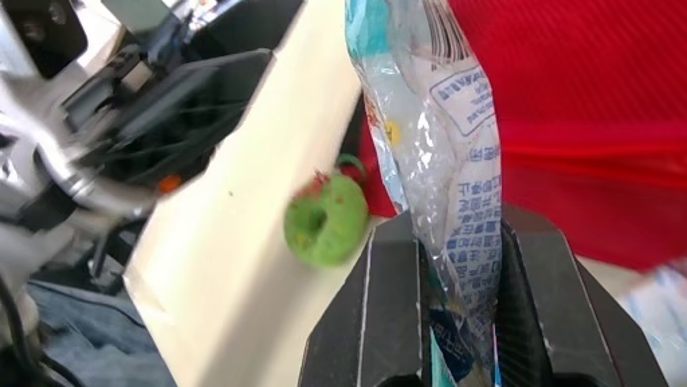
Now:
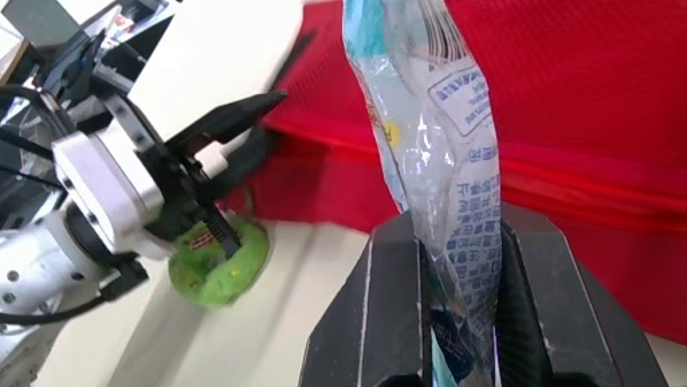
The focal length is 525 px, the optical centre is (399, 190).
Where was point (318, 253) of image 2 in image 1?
hidden
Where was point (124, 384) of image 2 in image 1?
[240, 342]
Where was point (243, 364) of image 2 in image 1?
hidden
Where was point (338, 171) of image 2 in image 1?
hidden
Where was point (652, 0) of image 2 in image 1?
out of view
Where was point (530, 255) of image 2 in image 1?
on the gripper
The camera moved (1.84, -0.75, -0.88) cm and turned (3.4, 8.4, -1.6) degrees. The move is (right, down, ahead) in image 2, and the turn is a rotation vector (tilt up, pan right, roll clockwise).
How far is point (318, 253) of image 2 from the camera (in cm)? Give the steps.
Same point in image 1: hidden, so can't triangulate
Depth by eye ~ 27.9 cm
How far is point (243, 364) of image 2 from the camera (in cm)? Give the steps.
Same point in image 1: hidden, so can't triangulate
Depth by eye ~ 28.1 cm
